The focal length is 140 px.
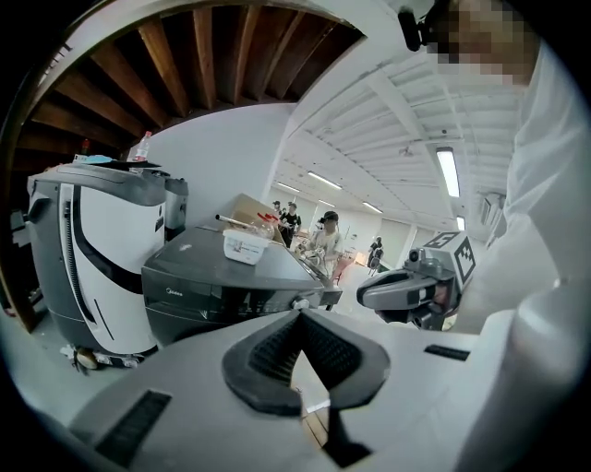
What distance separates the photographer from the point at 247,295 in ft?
1.174

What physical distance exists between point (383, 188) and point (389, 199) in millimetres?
757

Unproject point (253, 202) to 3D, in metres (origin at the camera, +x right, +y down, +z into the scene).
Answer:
(-0.544, -0.426, 1.632)

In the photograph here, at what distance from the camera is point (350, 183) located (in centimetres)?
382.5

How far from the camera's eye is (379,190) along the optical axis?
11.197 feet

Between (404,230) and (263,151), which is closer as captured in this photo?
(263,151)

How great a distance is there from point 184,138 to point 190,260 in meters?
1.589

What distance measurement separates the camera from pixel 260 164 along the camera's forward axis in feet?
5.161

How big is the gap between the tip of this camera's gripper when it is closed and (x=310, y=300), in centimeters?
39.7

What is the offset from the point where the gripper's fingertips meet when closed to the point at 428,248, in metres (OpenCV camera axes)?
(0.201, -0.035, 0.066)

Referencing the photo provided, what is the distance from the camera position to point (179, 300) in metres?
0.284

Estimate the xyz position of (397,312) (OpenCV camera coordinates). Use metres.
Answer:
(0.156, 0.120, 0.175)

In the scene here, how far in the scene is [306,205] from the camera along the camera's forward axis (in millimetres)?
6013

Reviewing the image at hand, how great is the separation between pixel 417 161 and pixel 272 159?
224.3 centimetres

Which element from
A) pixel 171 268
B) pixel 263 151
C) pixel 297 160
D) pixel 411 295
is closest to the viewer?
pixel 411 295

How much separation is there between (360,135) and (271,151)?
1.411 m

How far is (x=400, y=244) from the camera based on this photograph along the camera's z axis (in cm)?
455.0

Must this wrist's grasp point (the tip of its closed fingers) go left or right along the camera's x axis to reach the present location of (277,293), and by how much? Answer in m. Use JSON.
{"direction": "left", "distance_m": 0.069}

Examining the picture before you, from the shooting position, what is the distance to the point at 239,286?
34.6 centimetres

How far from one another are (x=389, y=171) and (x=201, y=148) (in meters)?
3.191

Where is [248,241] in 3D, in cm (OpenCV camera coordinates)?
(-17.3, 1.8, 47.4)

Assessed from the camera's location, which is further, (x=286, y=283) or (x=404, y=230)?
(x=404, y=230)

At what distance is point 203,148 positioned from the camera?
3.925 feet

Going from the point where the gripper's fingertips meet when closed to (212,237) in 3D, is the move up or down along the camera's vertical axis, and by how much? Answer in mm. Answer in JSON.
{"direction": "up", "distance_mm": 51}

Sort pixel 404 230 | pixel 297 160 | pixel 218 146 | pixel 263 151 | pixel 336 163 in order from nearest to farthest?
pixel 218 146 < pixel 263 151 < pixel 336 163 < pixel 297 160 < pixel 404 230

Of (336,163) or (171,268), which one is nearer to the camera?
(171,268)

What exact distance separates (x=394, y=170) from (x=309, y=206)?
13.442 ft
